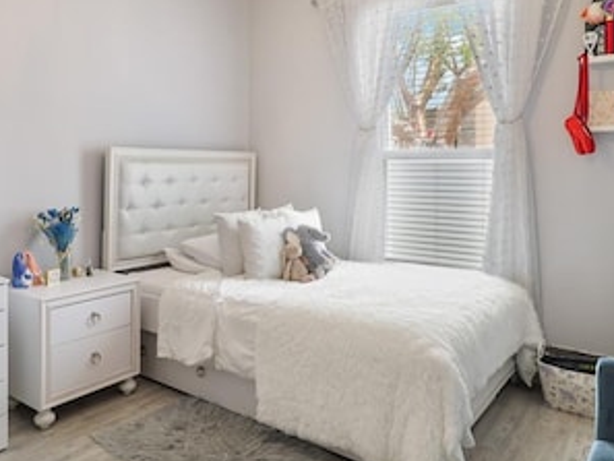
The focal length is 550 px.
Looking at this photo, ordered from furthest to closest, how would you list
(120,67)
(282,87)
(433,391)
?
(282,87) > (120,67) > (433,391)

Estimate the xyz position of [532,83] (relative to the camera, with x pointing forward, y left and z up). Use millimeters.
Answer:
(3293, -1283, 867)

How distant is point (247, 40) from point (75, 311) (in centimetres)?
265

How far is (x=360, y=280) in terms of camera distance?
3.17 meters

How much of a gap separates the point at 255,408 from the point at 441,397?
1.02 metres

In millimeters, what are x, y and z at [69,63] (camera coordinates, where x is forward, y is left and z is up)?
(3046, 1416, 995)

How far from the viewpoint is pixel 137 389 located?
10.4ft

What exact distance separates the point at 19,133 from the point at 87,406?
1512mm

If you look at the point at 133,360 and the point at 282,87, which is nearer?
the point at 133,360

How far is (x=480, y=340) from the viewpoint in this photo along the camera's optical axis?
2551 millimetres

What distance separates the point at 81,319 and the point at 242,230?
101cm

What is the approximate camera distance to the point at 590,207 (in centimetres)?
325

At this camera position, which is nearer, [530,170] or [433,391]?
[433,391]

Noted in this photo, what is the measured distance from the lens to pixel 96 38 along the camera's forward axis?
3185mm

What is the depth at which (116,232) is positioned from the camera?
336 centimetres

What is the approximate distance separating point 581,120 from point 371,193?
1.34 meters

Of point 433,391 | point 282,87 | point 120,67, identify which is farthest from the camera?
point 282,87

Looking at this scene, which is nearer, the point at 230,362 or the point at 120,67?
the point at 230,362

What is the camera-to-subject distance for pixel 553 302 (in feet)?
11.2

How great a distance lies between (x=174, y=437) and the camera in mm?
2656

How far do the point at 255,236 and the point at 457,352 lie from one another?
4.36 feet

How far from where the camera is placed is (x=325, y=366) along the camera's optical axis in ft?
8.03

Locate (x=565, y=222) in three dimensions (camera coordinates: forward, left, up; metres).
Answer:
(3.34, -1.44, 0.07)
